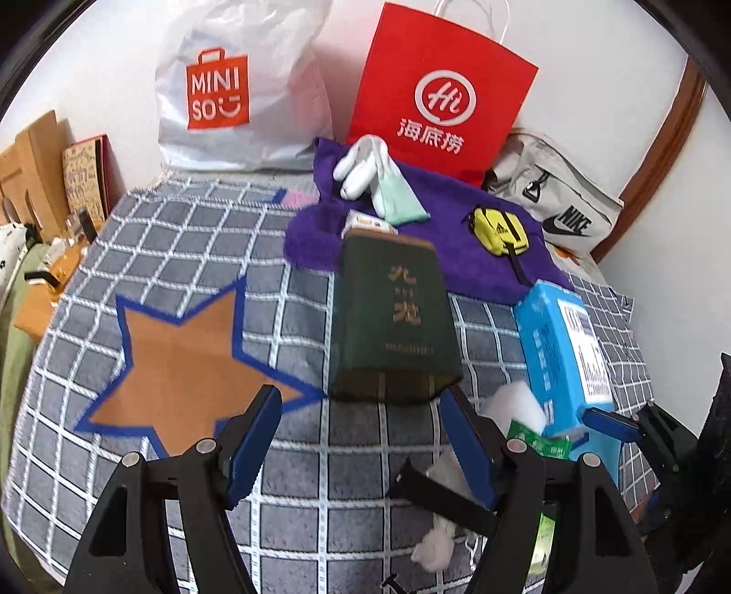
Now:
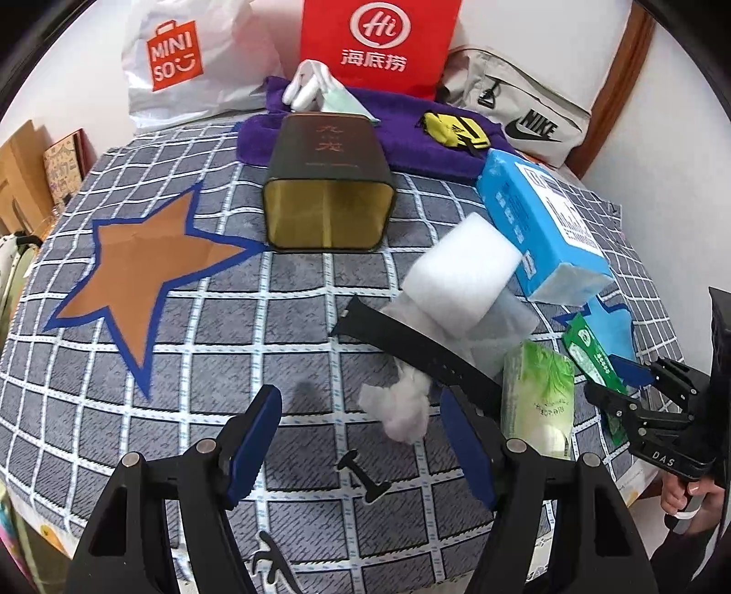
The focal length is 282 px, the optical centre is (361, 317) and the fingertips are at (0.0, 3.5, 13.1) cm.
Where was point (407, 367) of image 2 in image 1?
[442, 518]
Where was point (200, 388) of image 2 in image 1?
[270, 531]
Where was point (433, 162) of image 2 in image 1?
[482, 290]
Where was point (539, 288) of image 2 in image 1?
[553, 435]
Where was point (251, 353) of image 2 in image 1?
[318, 507]
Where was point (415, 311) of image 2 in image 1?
[455, 473]
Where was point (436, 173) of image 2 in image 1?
[481, 297]
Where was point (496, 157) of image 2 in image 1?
[542, 293]
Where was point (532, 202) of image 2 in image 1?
[566, 354]
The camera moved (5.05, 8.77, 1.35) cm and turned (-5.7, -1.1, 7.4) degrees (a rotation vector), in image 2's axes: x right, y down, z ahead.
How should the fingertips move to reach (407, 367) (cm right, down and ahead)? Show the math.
In image 1: (442, 518)
Lens distortion: too large to triangulate
Depth by eye ≈ 14.9 cm
Right of the camera = (x - centre x) · depth / focal length = (407 - 361) · 14.9 / 282 = 2.4 cm
Down from the camera = (y - centre y) · depth / focal length = (367 - 317) · 14.9 / 282 = 2.6 cm
From the fingertips = (right, down, depth) - fingertips = (2.4, 2.6, 14.9) - (0.0, 3.5, 13.1) = (2.4, -0.9, 1.8) cm
Would the fingertips close on that exact spot? no
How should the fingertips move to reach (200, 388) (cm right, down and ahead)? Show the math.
In image 1: (270, 531)
Lens distortion: too large to triangulate
Depth by eye ≈ 13.2 cm
Right of the camera ≈ -8.8 cm
Down from the camera ≈ 3.9 cm
From the fingertips = (right, down, depth) - fingertips = (-8.8, 3.9, 13.2) - (0.0, 3.5, 13.1) = (-8.8, 0.4, 0.1) cm
Would the fingertips close on that exact spot? no
